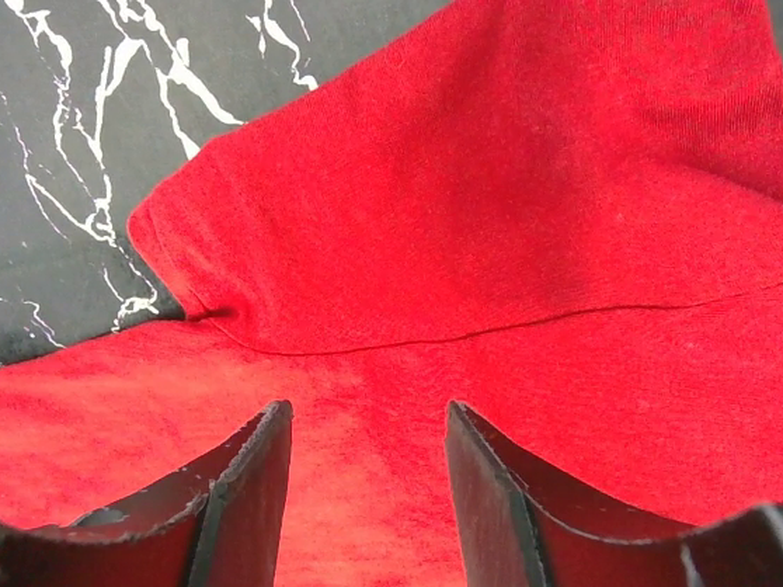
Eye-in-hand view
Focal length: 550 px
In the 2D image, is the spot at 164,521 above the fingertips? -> no
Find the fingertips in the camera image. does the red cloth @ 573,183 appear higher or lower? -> higher
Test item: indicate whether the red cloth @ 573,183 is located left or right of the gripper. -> right
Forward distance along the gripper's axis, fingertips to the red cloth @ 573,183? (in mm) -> 55 millimeters
